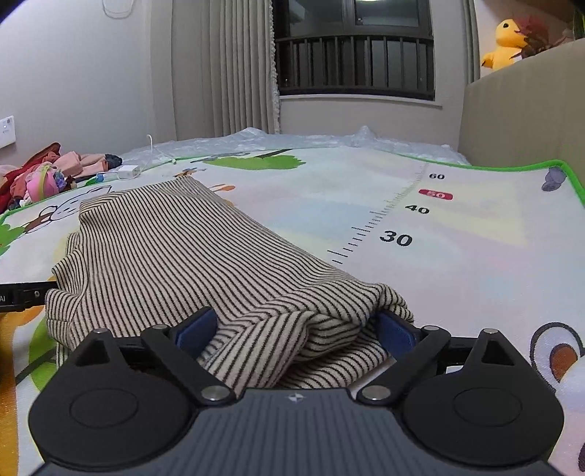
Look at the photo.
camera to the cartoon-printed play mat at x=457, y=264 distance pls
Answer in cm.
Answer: 20.3
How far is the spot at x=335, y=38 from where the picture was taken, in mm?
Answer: 1688
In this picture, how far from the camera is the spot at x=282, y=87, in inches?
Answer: 80.0
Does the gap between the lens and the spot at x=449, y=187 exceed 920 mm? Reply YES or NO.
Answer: NO.
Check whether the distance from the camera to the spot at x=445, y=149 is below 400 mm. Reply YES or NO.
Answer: NO.
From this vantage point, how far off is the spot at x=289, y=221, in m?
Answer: 0.292
